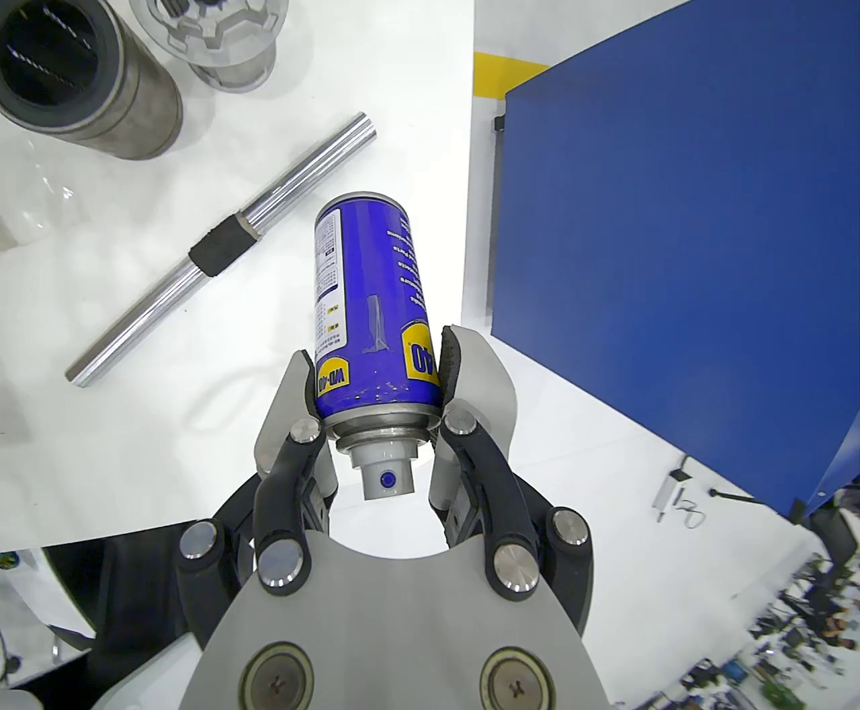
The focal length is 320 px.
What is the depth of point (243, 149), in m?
0.17
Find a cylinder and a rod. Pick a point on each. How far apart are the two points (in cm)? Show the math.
Cylinder: pixel (377, 378), depth ≈ 9.9 cm
Rod: pixel (243, 228), depth ≈ 17.2 cm
Offset across the image ≈ 11.0 cm
Depth offset = 17.2 - 9.9 = 7.3 cm
Total distance = sqrt(offset across the image^2 + depth offset^2) = sqrt(11.0^2 + 7.3^2) = 13.2 cm
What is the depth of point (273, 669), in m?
0.05
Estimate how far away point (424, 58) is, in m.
0.18
